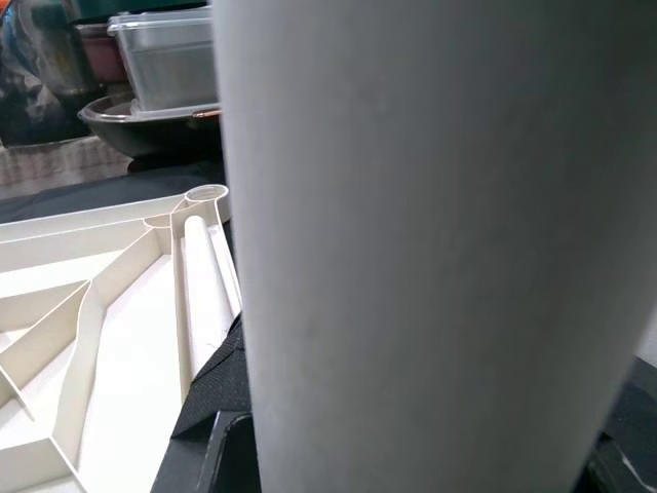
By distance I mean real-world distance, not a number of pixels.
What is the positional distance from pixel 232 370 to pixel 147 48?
0.67 metres

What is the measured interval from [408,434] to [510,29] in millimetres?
46

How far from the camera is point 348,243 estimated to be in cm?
4.4

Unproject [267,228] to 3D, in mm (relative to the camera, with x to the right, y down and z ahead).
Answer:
(-7, -2, 47)

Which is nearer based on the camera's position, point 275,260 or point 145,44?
point 275,260

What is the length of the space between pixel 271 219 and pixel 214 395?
0.117 ft

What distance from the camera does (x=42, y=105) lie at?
32.53 inches

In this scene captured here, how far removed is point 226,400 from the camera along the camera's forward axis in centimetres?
6.5

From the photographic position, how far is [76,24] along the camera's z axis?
664 mm

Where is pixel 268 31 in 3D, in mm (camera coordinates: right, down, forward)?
(-5, -20, 38)

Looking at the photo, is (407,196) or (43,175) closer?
(407,196)

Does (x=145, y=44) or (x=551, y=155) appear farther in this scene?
(x=145, y=44)

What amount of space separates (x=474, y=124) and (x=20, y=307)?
396 mm

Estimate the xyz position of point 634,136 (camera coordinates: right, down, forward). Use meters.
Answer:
(0.029, -0.010, 0.038)

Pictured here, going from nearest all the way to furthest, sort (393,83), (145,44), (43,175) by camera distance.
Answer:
(393,83), (145,44), (43,175)

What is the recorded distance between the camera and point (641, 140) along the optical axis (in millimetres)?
39

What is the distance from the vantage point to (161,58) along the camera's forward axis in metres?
0.62

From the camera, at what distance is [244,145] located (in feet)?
0.15

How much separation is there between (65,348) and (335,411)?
32.2cm

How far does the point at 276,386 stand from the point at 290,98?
0.119ft

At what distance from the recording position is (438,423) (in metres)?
0.05

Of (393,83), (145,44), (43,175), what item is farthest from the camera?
(43,175)

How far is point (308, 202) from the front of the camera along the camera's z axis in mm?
43
